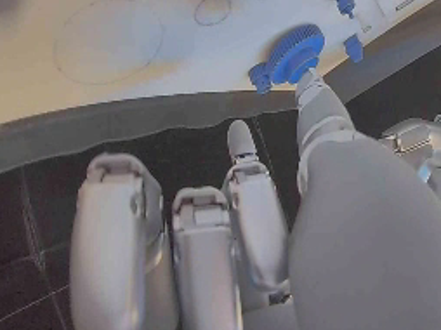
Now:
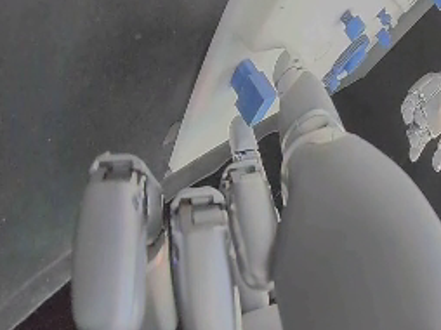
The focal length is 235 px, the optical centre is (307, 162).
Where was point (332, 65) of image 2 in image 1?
[259, 53]
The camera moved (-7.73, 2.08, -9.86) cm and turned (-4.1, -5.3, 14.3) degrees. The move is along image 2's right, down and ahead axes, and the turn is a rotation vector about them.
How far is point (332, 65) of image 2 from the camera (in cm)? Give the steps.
In image 1: (259, 53)
Lens distortion: too large to triangulate
Depth by eye ~ 29.5 cm
